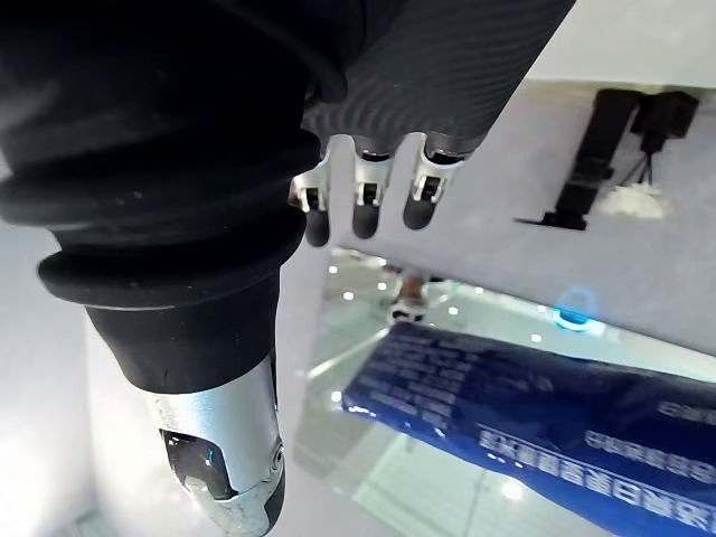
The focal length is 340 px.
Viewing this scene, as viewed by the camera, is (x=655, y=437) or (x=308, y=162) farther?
(x=655, y=437)

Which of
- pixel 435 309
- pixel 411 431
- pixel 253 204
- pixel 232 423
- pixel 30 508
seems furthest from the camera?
pixel 30 508

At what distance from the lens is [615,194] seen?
1.674ft

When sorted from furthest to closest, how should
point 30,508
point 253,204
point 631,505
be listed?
point 30,508
point 631,505
point 253,204

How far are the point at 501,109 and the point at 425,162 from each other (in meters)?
0.055

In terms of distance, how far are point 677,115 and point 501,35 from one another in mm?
499

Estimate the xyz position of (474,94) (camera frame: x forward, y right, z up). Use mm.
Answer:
(90, 34, 49)

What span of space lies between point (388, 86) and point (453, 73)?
16mm

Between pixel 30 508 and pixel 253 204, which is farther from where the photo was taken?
pixel 30 508

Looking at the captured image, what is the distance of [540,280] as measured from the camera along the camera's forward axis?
23.01 inches

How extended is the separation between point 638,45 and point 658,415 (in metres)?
0.458

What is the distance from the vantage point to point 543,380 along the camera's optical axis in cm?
15.6

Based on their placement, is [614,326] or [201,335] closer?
[201,335]

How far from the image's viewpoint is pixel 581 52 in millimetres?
408

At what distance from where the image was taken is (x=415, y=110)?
0.095 metres

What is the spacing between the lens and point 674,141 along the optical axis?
0.462 m

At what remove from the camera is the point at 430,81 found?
83 mm

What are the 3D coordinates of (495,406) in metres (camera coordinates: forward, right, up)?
(0.157, 0.068, -0.059)

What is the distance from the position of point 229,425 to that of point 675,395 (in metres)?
0.166

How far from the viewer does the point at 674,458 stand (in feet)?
0.384

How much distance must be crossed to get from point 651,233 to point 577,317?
162 mm

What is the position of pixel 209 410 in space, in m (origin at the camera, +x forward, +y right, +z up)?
(0.076, -0.031, -0.029)

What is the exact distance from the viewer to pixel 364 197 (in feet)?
0.666
